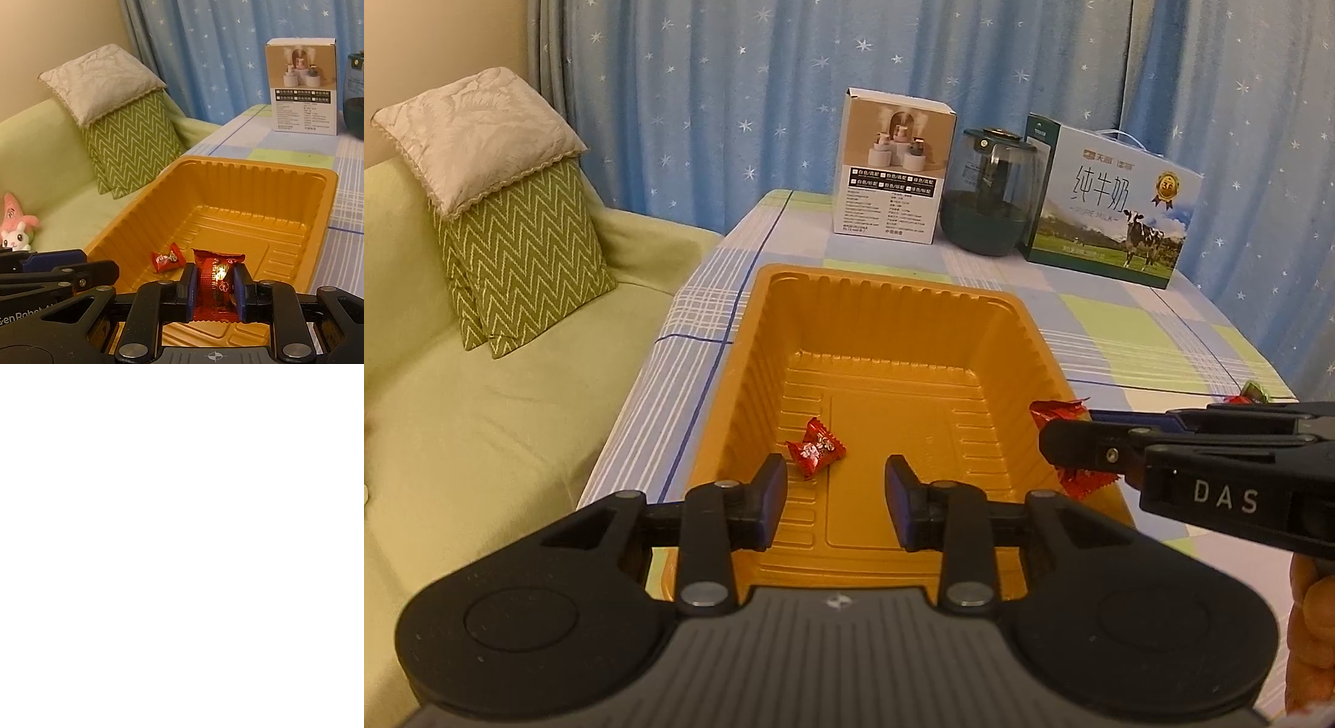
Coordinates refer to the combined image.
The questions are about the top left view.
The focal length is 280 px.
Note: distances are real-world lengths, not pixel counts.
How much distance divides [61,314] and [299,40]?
56.5 centimetres

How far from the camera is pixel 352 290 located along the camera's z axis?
0.21 m

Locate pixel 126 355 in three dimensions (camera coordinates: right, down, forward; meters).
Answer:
(-0.014, 0.039, 0.053)

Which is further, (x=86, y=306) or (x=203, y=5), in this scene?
(x=203, y=5)

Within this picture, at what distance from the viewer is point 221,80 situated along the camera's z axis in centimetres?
115.7

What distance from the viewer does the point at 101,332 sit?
7.2 cm

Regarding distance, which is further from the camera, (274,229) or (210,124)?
(210,124)

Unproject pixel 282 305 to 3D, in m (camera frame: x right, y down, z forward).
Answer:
(0.030, 0.037, 0.074)

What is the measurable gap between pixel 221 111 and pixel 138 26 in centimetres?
65.2

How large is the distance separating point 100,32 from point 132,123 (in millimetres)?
656

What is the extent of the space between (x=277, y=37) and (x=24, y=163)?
110.4 centimetres

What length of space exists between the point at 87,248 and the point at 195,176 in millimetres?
175

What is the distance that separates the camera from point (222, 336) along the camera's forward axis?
0.716ft

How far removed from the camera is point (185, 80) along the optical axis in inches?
52.36

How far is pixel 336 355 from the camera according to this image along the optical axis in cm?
4.6

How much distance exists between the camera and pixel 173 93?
1.42 meters

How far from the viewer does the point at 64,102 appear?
1.07 metres

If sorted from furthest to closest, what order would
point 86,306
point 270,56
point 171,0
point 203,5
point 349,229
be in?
1. point 171,0
2. point 203,5
3. point 270,56
4. point 349,229
5. point 86,306

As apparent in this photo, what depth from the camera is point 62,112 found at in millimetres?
1112

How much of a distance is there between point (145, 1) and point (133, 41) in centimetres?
26.8

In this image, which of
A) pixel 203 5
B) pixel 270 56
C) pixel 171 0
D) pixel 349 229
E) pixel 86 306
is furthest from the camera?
pixel 171 0

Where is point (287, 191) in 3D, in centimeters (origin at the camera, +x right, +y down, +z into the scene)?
(12.3, 1.0, 31.0)
